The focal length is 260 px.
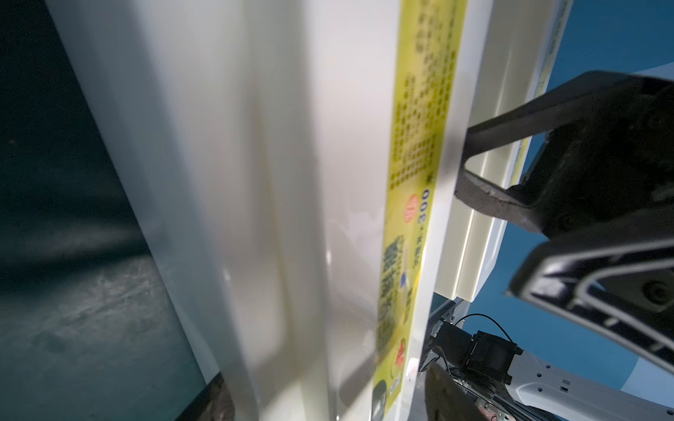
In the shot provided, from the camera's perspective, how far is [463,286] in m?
0.220

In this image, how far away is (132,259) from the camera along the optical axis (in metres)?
0.108

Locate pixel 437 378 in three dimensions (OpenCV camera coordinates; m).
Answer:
(0.032, 0.050, 0.083)

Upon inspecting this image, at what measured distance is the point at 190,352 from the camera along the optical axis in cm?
14.1

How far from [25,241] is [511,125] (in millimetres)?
181

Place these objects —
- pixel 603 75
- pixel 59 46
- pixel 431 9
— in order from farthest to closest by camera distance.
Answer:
pixel 603 75 > pixel 59 46 > pixel 431 9

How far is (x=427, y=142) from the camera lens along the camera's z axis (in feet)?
0.235

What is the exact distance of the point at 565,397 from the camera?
13.59 inches

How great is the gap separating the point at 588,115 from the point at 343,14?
0.111 m

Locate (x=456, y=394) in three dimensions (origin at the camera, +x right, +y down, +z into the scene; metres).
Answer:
(0.035, 0.051, 0.076)

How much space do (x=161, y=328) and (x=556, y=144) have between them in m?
0.196

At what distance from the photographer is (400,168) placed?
0.066 metres

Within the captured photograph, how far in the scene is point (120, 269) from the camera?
106mm

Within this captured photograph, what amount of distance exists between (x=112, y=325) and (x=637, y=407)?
537 millimetres

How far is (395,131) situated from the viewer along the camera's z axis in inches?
2.33

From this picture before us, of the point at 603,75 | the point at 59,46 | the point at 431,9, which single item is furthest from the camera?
the point at 603,75

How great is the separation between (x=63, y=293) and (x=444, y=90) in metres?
0.146

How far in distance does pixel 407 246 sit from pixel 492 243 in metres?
0.168

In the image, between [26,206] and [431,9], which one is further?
[26,206]

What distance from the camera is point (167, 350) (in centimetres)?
13.1

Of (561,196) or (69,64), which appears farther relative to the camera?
(561,196)

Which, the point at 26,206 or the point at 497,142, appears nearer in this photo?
the point at 26,206

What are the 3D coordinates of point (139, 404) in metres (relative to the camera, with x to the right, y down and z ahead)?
(-0.101, 0.093, 0.128)
